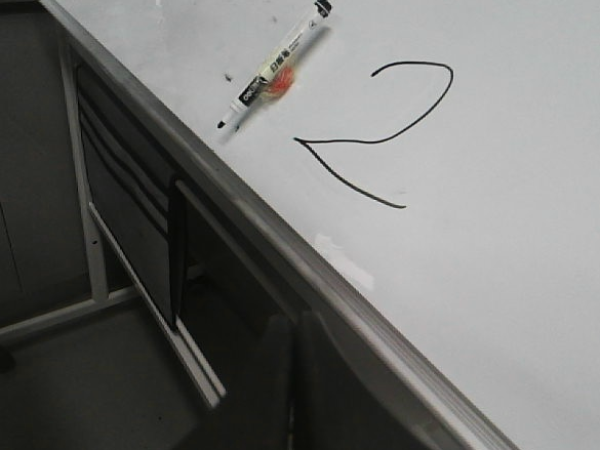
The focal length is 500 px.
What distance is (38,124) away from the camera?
3.312 ft

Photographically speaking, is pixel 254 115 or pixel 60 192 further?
pixel 60 192

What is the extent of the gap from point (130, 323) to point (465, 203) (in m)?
1.243

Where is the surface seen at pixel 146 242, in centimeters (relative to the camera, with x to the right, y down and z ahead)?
(-24.1, 2.7, 78.7)

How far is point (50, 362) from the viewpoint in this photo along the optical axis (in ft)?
4.124

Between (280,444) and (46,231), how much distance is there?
1.247 metres

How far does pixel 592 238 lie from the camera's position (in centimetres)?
26.5

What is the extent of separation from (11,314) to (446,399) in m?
1.276

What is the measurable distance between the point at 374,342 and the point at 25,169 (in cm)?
99.1

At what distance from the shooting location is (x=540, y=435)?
250mm

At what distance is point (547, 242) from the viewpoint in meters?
0.276

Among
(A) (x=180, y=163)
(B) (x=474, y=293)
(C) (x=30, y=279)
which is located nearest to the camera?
(B) (x=474, y=293)

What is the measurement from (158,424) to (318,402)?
1.214 meters

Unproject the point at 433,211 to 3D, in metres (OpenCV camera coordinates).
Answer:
(0.084, -0.008, 0.318)

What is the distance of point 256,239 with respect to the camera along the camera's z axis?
15.57 inches

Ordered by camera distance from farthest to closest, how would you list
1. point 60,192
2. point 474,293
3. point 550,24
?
point 60,192 → point 550,24 → point 474,293

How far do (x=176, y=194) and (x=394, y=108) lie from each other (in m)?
0.354

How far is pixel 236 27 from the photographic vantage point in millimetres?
496

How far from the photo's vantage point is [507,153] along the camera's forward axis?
30.5 cm

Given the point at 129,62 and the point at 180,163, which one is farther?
the point at 129,62

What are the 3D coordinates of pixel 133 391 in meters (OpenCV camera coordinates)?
(-0.400, 0.399, 1.224)

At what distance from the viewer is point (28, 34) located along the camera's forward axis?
908 mm

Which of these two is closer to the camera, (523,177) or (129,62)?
(523,177)
